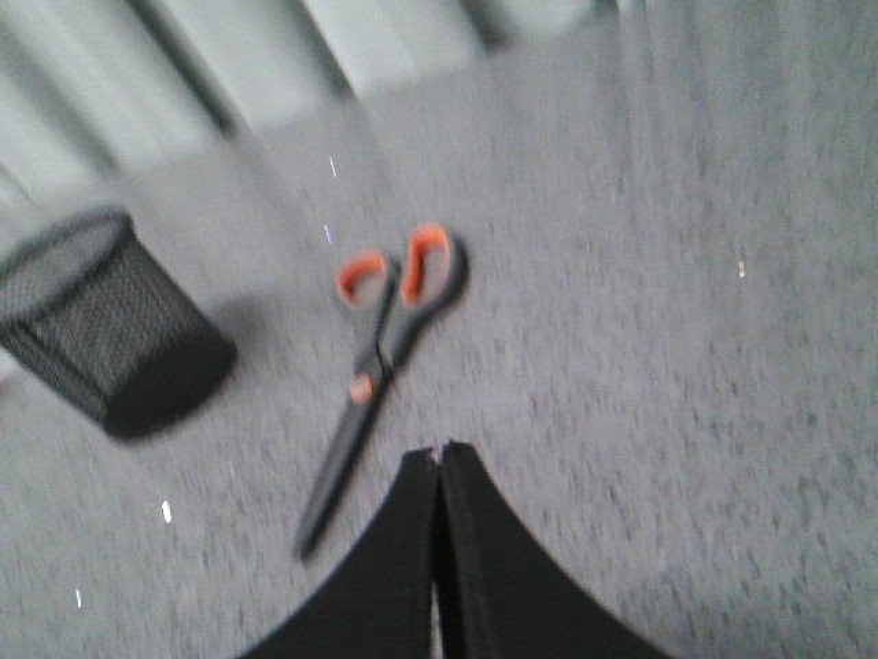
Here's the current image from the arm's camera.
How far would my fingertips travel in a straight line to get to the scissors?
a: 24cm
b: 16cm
a
